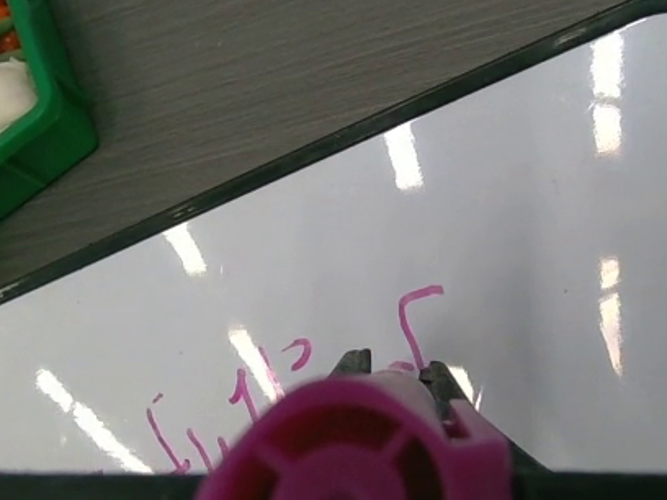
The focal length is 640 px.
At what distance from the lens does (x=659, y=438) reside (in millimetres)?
175

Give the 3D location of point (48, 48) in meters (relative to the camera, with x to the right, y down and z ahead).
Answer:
(-0.212, -0.150, 0.517)

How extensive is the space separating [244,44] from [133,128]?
0.105 metres

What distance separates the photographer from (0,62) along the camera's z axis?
1.602 ft

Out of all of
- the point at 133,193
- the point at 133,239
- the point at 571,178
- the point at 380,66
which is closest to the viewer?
the point at 571,178

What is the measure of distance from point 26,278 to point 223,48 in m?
0.317

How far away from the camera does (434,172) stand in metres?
0.179

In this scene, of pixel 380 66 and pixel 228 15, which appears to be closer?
pixel 380 66

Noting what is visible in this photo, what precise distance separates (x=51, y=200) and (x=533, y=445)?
0.439 m

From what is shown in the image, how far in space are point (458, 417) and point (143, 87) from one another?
0.473 m

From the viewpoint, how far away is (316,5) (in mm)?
473

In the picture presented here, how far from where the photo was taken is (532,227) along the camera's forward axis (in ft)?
0.571

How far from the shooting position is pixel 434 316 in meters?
0.186

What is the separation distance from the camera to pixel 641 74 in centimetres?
16.0

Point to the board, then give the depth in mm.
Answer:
(666, 232), 164 mm

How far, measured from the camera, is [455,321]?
0.606ft

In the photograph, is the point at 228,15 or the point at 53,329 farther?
the point at 228,15

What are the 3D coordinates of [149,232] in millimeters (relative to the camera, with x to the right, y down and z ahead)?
(-56, -5, 206)
